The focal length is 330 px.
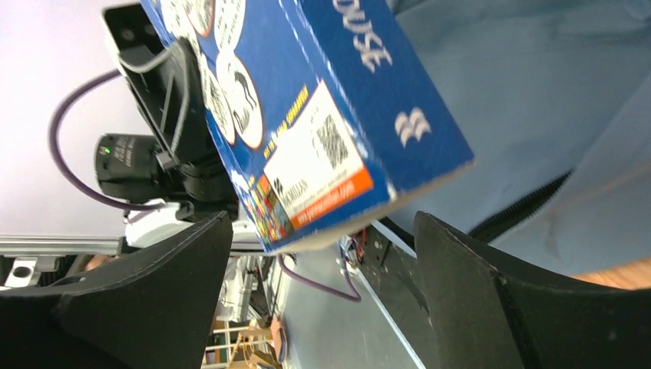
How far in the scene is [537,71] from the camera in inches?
9.05

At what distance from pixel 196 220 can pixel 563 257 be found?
1.112 ft

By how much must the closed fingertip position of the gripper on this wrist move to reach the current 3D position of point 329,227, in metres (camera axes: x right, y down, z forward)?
(0.009, -0.003, -0.036)

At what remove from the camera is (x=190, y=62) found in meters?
0.162

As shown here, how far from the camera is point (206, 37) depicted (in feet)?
0.463

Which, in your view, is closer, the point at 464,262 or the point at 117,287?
the point at 117,287

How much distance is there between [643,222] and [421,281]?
9.20 inches

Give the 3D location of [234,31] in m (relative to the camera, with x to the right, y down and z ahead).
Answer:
(-0.032, -0.054, 0.118)

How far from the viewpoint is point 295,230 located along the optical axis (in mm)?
137

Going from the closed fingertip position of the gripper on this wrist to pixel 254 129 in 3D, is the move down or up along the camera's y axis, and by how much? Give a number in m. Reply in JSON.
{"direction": "up", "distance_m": 0.040}

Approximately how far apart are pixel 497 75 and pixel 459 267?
8.41 inches

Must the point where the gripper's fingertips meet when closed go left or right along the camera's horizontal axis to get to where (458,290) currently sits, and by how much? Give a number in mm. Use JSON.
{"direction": "right", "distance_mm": 47}

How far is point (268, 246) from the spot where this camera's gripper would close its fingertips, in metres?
0.038

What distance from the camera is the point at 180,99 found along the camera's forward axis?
19.4cm

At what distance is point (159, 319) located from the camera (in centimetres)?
8.6

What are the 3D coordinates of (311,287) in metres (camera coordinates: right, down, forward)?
(-0.024, 0.231, 0.723)

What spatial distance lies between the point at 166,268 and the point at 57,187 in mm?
754

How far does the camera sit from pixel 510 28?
0.775 feet

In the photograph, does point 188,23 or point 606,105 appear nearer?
point 188,23

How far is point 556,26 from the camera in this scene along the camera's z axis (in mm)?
215

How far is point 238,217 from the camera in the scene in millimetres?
398

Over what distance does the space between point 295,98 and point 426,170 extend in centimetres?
4.4

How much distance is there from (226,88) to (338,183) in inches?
3.08

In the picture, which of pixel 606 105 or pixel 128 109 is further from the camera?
pixel 128 109

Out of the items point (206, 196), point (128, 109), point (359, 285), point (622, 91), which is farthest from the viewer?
point (128, 109)

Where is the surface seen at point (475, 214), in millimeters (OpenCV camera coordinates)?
(124, 25, 264)

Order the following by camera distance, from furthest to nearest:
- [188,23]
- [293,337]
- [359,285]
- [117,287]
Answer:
[293,337] > [359,285] > [188,23] > [117,287]
